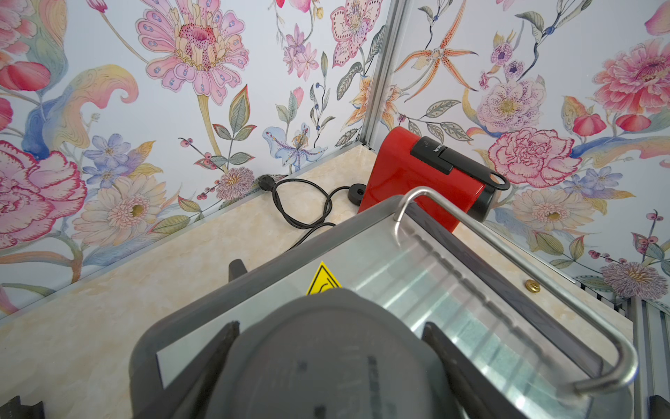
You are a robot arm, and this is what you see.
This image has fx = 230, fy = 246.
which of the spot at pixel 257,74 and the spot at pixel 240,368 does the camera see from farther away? spot at pixel 257,74
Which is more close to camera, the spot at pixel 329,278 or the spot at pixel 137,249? spot at pixel 329,278
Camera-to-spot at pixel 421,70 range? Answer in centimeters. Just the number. 62.0
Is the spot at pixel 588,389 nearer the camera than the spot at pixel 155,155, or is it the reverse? spot at pixel 588,389
